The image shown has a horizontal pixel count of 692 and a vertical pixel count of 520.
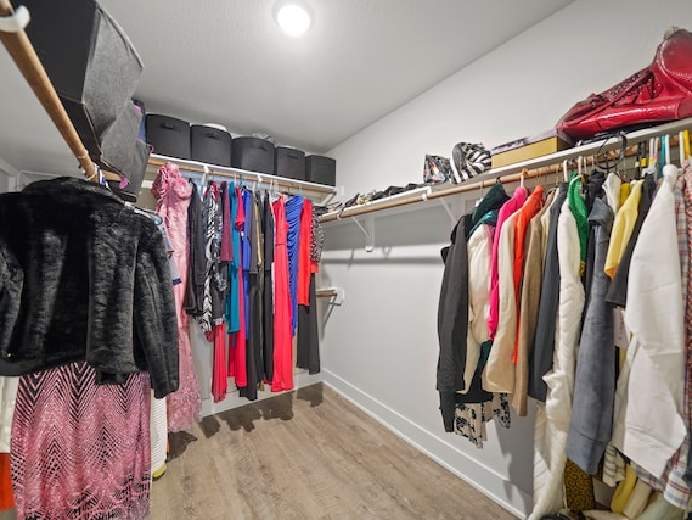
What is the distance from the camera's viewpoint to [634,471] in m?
0.82

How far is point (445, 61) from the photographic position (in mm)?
1514

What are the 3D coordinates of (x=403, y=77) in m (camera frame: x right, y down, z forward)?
(0.34, -1.12, 1.63)

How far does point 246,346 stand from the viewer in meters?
1.89

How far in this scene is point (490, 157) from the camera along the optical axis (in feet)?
4.03

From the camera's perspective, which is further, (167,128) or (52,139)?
(167,128)

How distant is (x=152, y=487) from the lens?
54.6 inches

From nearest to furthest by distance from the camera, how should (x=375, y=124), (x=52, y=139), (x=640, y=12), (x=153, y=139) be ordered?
(x=52, y=139), (x=640, y=12), (x=153, y=139), (x=375, y=124)

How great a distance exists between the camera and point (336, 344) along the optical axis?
2.54m

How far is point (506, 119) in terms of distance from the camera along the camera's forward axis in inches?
55.1

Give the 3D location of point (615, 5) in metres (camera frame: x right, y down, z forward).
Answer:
(1.07, -1.02, 1.09)

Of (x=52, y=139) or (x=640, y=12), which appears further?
(x=640, y=12)

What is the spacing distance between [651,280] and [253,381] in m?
2.02

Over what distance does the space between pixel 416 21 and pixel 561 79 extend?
2.33ft

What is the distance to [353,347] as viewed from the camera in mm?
2333

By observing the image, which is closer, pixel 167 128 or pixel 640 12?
pixel 640 12

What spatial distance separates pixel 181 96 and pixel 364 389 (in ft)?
8.41

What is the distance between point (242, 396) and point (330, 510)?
1.04 meters

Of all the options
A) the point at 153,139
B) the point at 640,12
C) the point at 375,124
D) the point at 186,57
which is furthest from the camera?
the point at 375,124

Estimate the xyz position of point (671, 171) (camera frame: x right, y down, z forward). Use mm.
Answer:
(879, -241, 746)

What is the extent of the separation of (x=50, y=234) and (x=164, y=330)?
0.47m

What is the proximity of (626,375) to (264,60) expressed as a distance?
2.03 meters

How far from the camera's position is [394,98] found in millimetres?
1836
